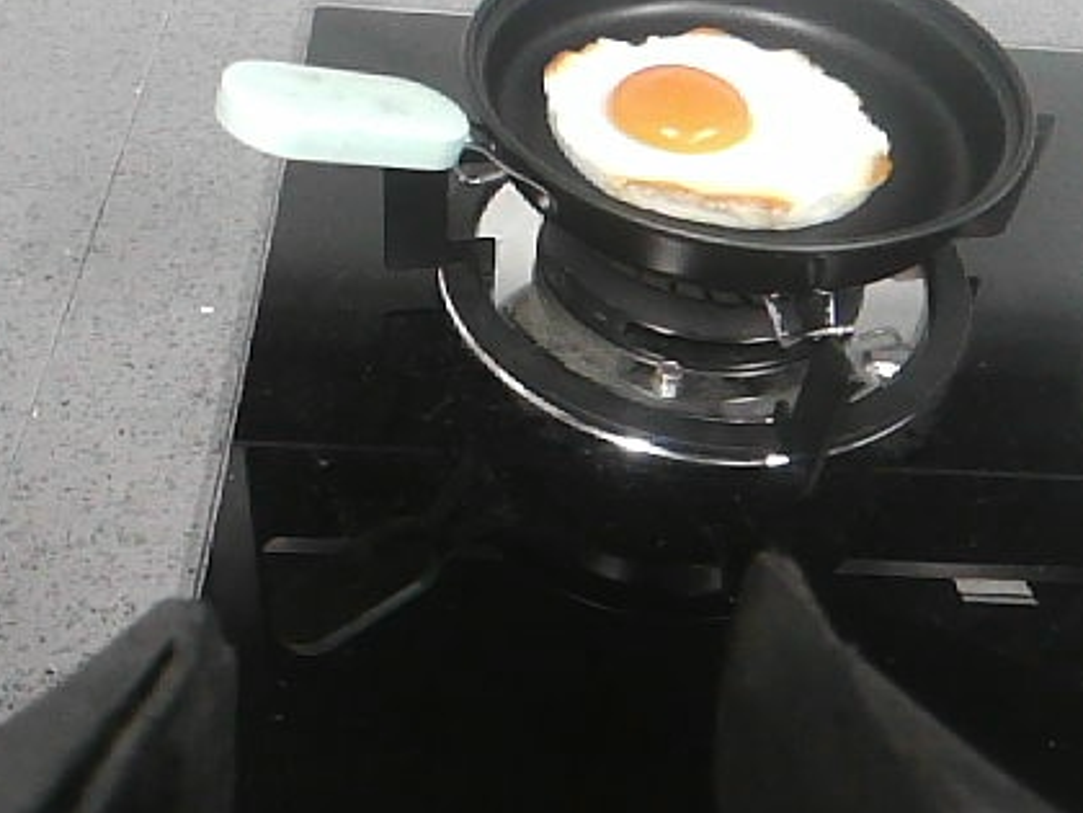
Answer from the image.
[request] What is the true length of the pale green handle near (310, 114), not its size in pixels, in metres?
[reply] Around 0.062 metres long.
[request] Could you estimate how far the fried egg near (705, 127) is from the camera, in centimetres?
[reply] Approximately 36.9 centimetres.
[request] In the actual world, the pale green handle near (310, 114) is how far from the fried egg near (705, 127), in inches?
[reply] 5.0 inches
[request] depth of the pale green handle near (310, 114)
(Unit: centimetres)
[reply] Close to 29.7 centimetres.
